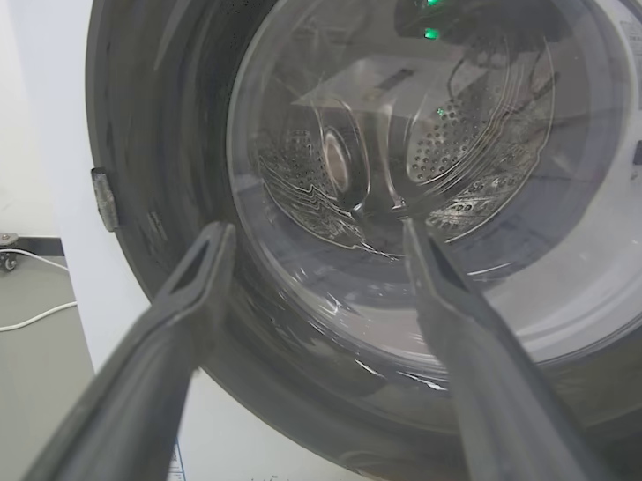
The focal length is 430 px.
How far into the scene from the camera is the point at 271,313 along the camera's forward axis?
0.390 meters

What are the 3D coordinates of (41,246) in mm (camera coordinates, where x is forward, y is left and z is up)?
(1072, 685, -13)

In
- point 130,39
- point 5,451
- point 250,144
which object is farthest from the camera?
point 5,451

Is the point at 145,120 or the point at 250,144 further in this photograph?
the point at 250,144

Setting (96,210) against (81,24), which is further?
(96,210)

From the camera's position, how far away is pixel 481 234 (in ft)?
1.430

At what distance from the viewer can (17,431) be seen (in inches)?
26.38

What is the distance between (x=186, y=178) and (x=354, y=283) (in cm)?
18.5

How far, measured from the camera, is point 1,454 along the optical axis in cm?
63.7

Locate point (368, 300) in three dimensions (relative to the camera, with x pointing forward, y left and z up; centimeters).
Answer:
(42.3, -4.6, -5.7)

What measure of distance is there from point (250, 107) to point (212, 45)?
6.0 centimetres

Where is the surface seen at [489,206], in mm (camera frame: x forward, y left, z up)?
(429, -169, 34)

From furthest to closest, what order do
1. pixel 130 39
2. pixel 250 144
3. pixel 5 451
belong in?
pixel 5 451 → pixel 250 144 → pixel 130 39

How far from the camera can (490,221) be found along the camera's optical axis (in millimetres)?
431

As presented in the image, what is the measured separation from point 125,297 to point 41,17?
0.239 m

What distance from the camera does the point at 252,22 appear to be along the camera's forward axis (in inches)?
11.68

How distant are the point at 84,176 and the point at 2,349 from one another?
663 mm

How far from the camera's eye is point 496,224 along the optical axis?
429 mm

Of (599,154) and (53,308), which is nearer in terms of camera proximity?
(599,154)

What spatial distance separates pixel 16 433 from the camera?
0.668m

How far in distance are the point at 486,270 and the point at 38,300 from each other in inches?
36.41

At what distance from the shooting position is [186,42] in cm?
28.3

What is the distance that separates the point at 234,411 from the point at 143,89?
13.70 inches
